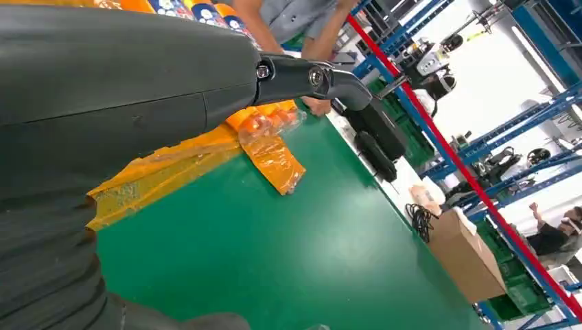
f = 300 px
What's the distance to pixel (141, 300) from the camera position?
26.6 cm
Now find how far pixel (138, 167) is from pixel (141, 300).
14.9 cm
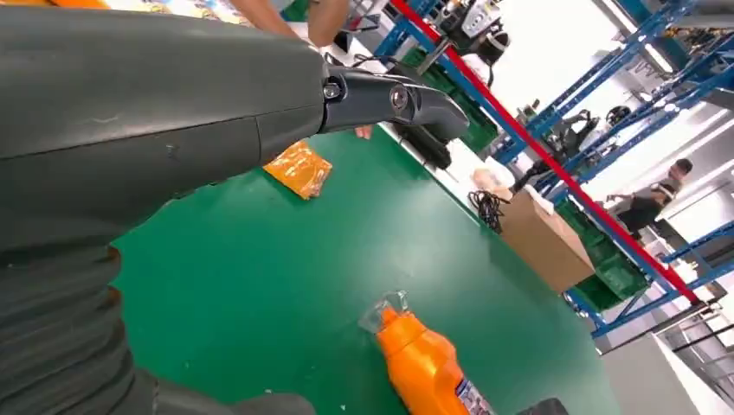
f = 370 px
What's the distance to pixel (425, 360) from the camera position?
36.5 cm
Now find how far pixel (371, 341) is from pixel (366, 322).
2.2 cm
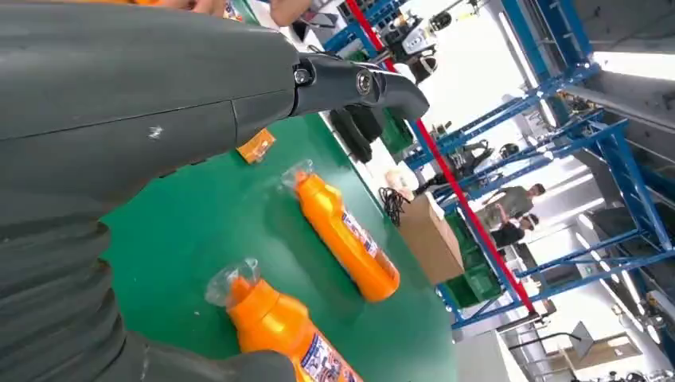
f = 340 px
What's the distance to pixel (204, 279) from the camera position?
36.7 cm
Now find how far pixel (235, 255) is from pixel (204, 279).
6.3 cm
